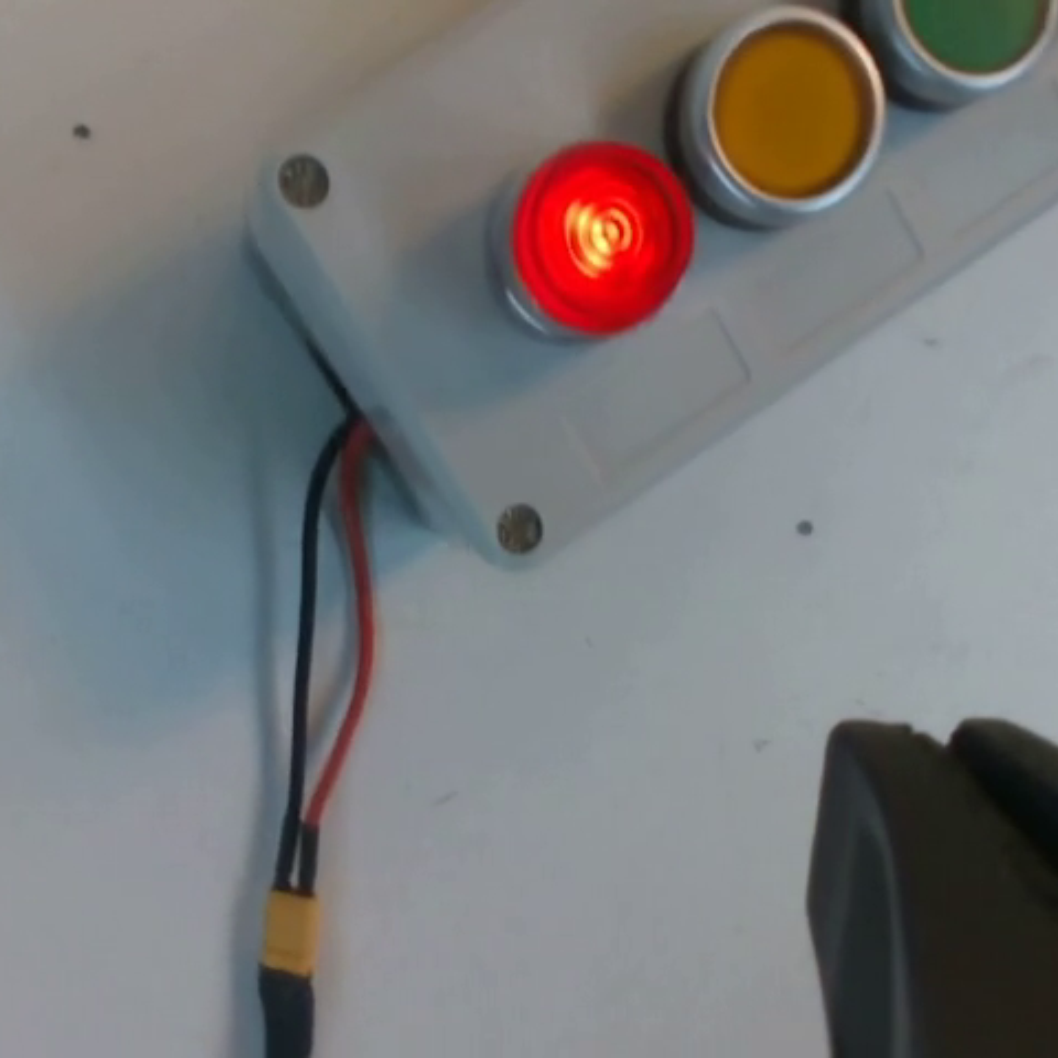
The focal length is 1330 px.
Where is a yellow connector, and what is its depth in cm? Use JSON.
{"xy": [294, 915], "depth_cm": 25.8}
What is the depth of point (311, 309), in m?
0.207
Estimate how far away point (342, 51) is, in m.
0.257
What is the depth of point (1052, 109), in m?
0.211
